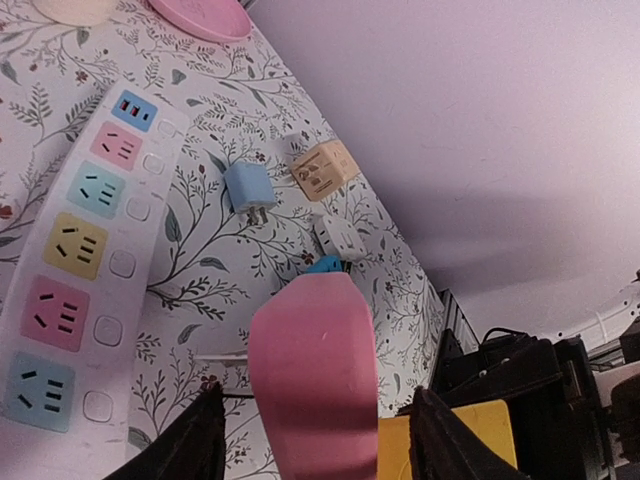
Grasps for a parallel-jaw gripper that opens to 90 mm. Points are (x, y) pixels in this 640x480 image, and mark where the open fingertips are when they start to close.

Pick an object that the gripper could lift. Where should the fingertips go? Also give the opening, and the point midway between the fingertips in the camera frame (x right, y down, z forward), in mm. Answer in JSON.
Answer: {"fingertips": [[223, 162], [250, 223]], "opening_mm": 67, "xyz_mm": [-76, -41, 314]}

